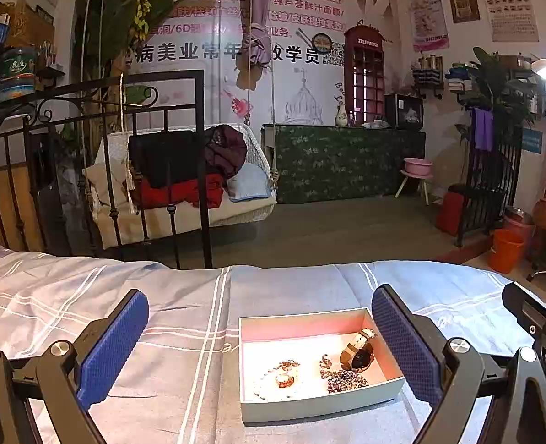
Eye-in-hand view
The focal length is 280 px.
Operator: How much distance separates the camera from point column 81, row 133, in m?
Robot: Close to 1.868 meters.
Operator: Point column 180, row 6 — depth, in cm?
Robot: Approximately 206.5 centimeters.
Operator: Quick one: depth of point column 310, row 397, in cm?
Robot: It's 26.2 centimeters away.
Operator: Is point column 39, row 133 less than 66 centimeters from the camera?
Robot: no
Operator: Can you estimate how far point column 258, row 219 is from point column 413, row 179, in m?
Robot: I'd say 2.142 meters.
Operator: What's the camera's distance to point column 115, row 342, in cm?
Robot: The camera is 7.9 centimeters from point column 115, row 342.
